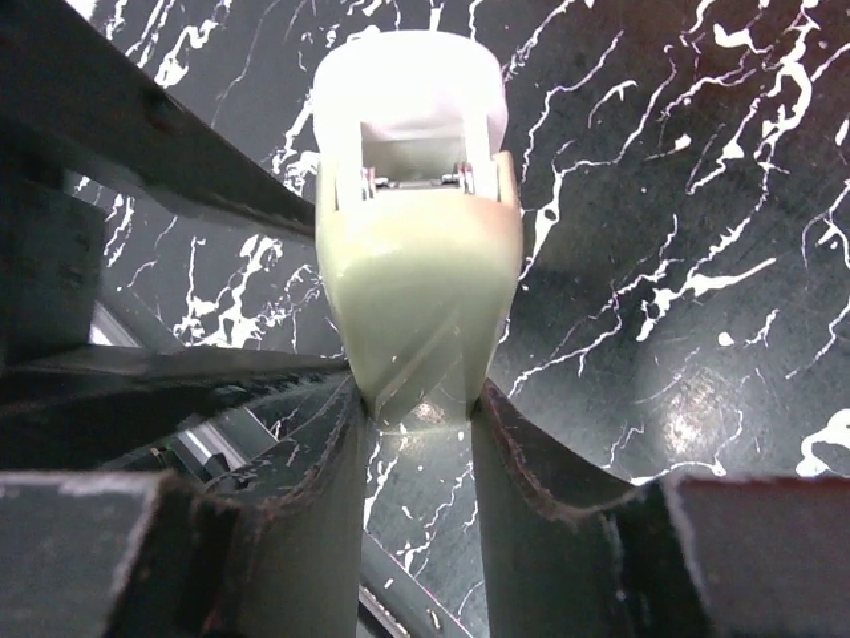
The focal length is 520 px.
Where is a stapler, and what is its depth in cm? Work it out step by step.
Position in the image: (415, 253)
Opposite edges: (317, 226), (521, 221)
Apparent size = sqrt((521 - 317)^2 + (226 - 221)^2) = 204 px
Real size: about 2.8 cm
Distance from the camera = focal length * real size / apparent size = 520 * 2.8 / 204 = 7.1 cm
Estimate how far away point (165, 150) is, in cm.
10.1
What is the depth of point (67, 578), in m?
0.031
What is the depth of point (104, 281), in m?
0.380
